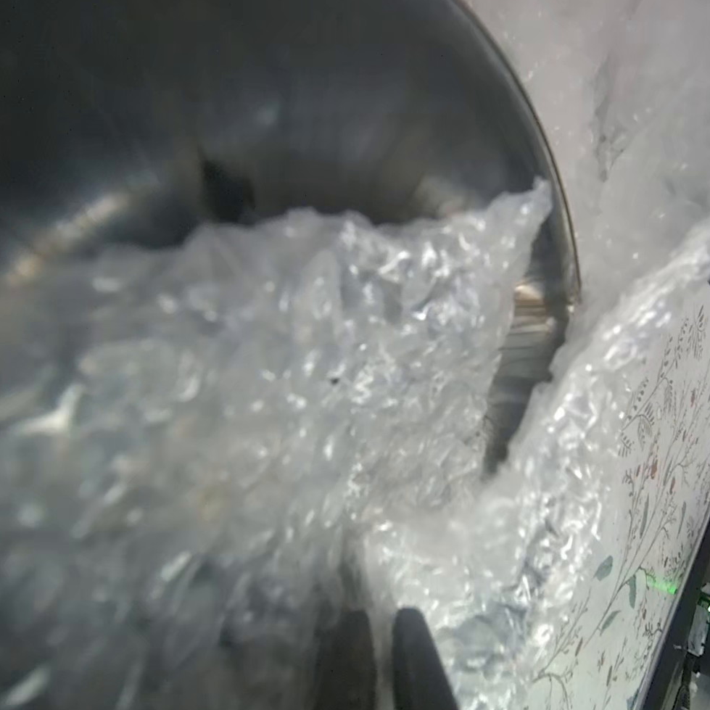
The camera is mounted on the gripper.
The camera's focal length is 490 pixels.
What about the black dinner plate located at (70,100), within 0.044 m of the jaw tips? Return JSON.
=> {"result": false}
